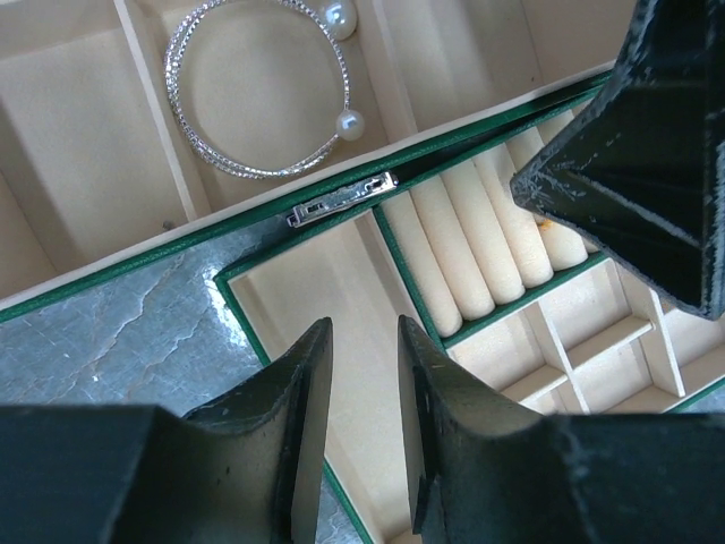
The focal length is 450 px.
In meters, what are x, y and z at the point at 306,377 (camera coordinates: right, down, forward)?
(-0.013, 0.022, 0.094)

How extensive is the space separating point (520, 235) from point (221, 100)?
0.438ft

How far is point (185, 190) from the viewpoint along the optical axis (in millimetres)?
147

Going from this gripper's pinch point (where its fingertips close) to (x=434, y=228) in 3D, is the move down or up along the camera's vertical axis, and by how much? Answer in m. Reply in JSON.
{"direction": "up", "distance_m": 0.037}

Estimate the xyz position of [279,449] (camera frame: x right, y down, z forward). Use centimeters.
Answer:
(-1.3, 2.4, 6.2)

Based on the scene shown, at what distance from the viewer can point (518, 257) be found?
0.190 meters

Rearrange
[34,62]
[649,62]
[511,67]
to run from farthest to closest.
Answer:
[511,67]
[34,62]
[649,62]

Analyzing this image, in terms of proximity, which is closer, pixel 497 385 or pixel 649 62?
pixel 649 62

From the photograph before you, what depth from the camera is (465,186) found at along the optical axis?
0.182 metres

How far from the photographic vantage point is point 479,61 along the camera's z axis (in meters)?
0.191

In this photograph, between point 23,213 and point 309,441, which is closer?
point 309,441

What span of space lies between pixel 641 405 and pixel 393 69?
0.650ft

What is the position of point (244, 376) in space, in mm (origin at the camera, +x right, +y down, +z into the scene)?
(-55, 45, 195)

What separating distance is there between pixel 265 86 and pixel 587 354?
0.610ft

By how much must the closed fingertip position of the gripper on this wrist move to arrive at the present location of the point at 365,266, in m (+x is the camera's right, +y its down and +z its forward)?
(0.000, -0.021, 0.044)

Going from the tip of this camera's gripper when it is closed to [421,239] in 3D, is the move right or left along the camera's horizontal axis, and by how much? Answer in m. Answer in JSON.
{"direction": "right", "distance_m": 0.023}

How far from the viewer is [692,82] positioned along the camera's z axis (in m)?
0.082

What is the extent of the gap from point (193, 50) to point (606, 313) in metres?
0.219

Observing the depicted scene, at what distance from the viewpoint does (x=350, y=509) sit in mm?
188

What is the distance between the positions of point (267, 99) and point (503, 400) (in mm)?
148

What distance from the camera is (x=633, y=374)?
8.88 inches

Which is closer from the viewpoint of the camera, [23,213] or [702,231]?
[702,231]

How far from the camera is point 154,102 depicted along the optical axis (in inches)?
5.59

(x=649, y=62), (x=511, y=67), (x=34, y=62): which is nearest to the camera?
(x=649, y=62)

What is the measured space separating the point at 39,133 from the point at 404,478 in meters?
0.210

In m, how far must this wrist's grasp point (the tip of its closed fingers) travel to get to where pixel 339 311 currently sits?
0.046

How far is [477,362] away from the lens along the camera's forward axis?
0.680 ft
